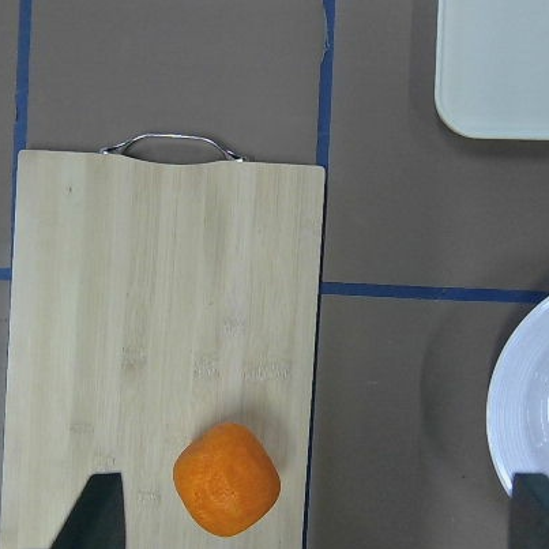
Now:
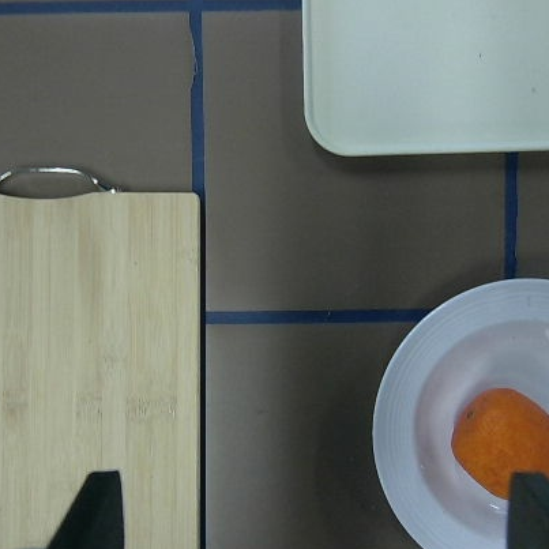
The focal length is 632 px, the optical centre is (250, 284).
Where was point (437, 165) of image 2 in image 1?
out of view
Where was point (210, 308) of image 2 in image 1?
[327, 279]
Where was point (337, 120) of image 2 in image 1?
[464, 102]
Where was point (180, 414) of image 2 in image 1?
[295, 380]
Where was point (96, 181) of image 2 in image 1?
[224, 150]
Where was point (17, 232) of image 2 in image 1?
[144, 194]
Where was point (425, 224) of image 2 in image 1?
[544, 209]
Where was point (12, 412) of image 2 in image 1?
[132, 368]
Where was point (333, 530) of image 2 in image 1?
[433, 500]
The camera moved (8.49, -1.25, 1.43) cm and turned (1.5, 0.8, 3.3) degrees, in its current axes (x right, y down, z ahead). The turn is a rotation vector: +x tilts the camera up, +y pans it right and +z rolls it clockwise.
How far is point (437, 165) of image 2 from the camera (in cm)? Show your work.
Same point in image 1: out of view, so can't triangulate
Depth ≈ 48.4 cm
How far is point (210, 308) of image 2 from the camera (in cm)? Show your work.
Same point in image 1: (327, 279)
Lens distortion: small
Without the rotation = (327, 279) rotated by (-1.5, -0.8, -3.3) degrees = (318, 291)
Parallax in x = 318 - 210 = 108 px
Pixels from centre = 318 - 250 = 68 px
Depth = (focal length * move right - pixels from centre * move ahead) / parallax = (632 * 8.49 - 68 * 1.43) / 108 = (5365.68 - 97.24) / 108 = 5268.44 / 108 = 48.8 cm
